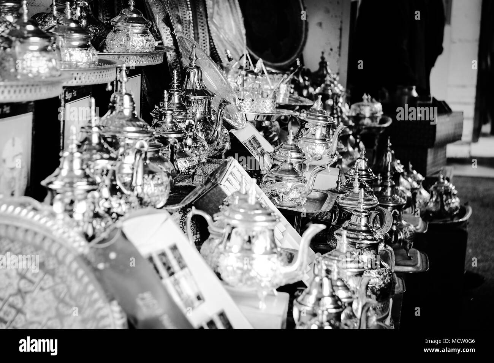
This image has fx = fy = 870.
What's the camera's distance to the teapot lid at <123, 113>?
A. 255 centimeters
B. 164 centimeters
Answer: B. 164 centimeters
please estimate depth for the round silver tray at <139, 57>
A. 58 centimeters
B. 110 centimeters
C. 209 centimeters
Answer: C. 209 centimeters
I need to know which is nearer the camera, the ornate silver teapot at <257, 248> or the silver lidded pot at <204, 108>.
A. the silver lidded pot
B. the ornate silver teapot
Answer: B. the ornate silver teapot
For the silver tray at <212, 80> and the glass sugar bowl at <74, 43>, whose distance to the camera is larger?
A. the silver tray
B. the glass sugar bowl
Answer: A. the silver tray
Longest side of the glass sugar bowl at <74, 43> — how long?
A. 13 centimeters
B. 19 centimeters
Answer: A. 13 centimeters
